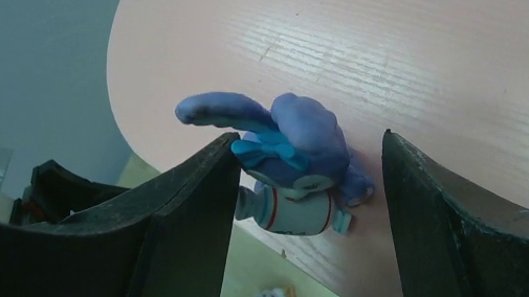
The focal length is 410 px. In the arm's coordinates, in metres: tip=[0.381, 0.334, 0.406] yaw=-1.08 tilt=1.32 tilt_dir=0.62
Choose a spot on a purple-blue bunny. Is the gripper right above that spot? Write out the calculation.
Purple-blue bunny: at (303, 159)
Where the gripper would land: (309, 139)
Offset right in the image ~ 0.006 m
Offset up in the image ~ -0.011 m
Image right, in the arm's axes = (cos(yaw), sin(yaw)) = (cos(-1.08), sin(-1.08)) = (0.471, -0.882)
Image up, in the arm's axes = (-sin(yaw), cos(yaw)) = (0.882, 0.471)
Move = offset right * image right + offset up * image up = 0.006 * (0.471, -0.882) + (-0.011) * (0.882, 0.471) = (-0.007, -0.010) m
Goal = tip + move = (0.381, 0.334) + (-0.007, -0.010) = (0.374, 0.324) m
Distance to move = sqrt((-0.007)**2 + (-0.010)**2) = 0.012 m
Lined up (within 0.02 m)? 0.012 < 0.02, so yes
